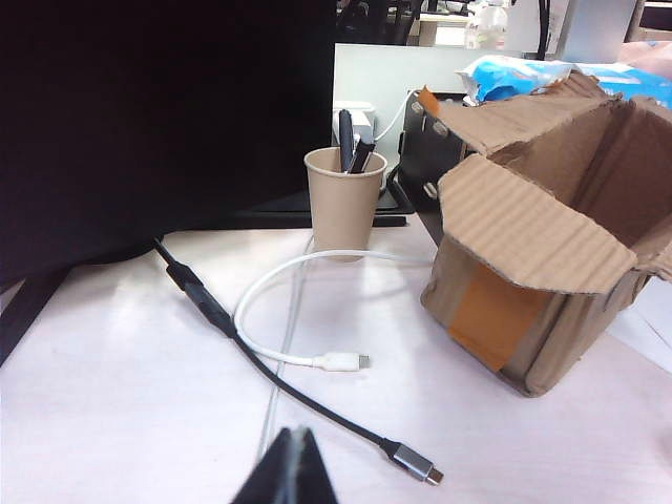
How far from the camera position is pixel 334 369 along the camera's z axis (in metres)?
0.326

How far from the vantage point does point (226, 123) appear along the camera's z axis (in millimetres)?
373

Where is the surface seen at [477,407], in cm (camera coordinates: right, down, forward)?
(8.5, 9.9, 30.6)

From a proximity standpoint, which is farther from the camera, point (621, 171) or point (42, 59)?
point (621, 171)

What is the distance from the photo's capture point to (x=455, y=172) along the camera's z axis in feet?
0.852

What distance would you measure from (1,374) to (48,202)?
11.7 centimetres

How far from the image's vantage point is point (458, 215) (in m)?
0.242

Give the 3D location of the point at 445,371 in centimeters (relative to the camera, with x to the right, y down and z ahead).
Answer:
(7.0, 8.2, 33.3)

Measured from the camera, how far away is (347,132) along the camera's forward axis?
1.473 feet

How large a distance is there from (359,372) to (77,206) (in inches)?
8.73

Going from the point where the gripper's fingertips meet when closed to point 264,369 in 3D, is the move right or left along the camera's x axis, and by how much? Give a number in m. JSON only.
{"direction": "left", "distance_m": 0.045}

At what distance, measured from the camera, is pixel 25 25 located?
25.8 centimetres

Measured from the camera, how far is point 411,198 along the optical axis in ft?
1.881

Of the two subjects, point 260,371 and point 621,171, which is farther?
point 621,171

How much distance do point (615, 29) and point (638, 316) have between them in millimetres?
348

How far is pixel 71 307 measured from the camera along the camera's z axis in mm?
376

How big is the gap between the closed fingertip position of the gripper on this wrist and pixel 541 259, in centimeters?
16.8

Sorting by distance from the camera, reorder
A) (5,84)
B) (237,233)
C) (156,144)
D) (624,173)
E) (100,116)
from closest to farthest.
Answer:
(5,84), (100,116), (156,144), (624,173), (237,233)

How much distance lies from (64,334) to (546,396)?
1.116 feet

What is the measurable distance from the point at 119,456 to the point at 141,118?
0.699 feet

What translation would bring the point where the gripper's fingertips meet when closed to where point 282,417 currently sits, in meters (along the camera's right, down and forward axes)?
(-0.029, 0.062, 0.196)

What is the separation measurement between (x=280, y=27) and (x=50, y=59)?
0.164m

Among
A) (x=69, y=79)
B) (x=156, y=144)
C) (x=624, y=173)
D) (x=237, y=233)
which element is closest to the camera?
(x=69, y=79)

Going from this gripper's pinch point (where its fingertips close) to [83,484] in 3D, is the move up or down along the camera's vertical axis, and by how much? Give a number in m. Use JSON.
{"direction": "down", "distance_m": 0.082}

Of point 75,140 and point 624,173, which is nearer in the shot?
point 75,140

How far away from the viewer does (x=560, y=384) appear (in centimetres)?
32.8

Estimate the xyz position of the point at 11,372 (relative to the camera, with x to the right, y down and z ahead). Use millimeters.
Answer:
(-219, 78, 313)
